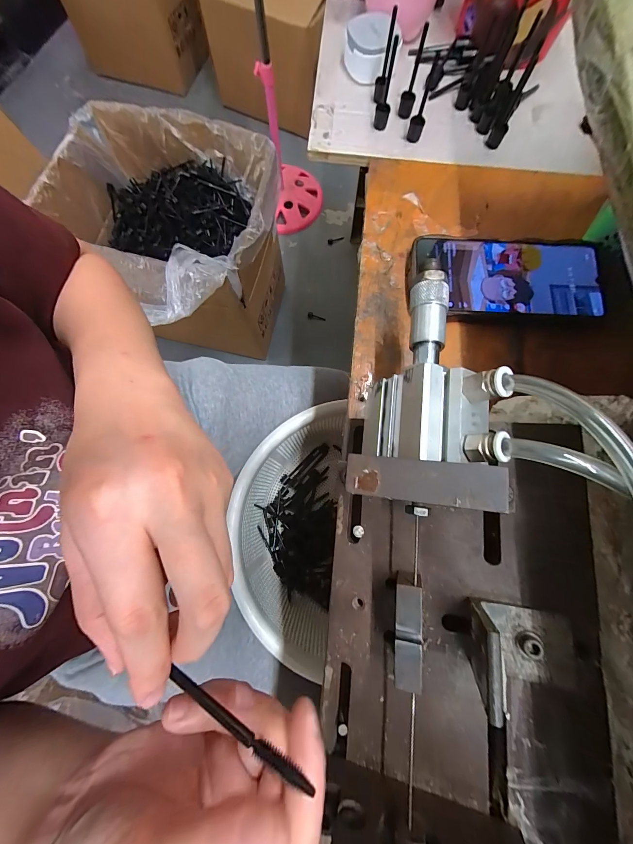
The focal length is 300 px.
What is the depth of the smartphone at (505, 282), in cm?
26.4
